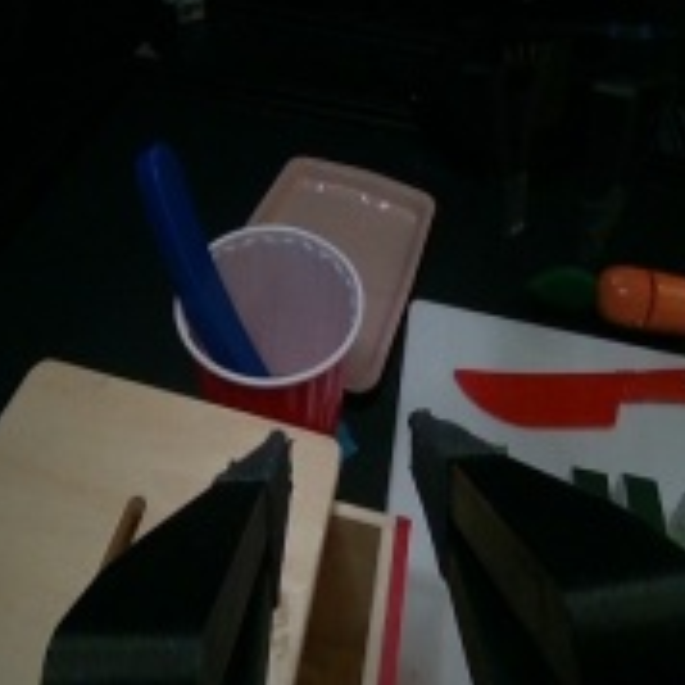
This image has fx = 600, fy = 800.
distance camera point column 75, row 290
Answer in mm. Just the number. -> 463
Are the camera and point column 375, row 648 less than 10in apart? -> yes
